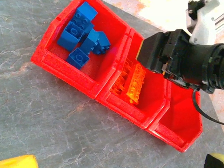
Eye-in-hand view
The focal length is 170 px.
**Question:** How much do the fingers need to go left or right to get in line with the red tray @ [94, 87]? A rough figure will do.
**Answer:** Left by 0.04 metres.

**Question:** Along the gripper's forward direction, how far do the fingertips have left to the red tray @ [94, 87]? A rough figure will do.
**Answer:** ~0.20 metres.

